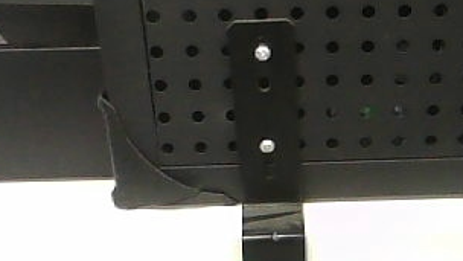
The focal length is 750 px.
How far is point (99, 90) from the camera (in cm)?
38.1
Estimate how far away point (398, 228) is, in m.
0.36
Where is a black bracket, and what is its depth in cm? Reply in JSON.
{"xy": [262, 45], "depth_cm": 33.5}
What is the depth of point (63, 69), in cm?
37.5
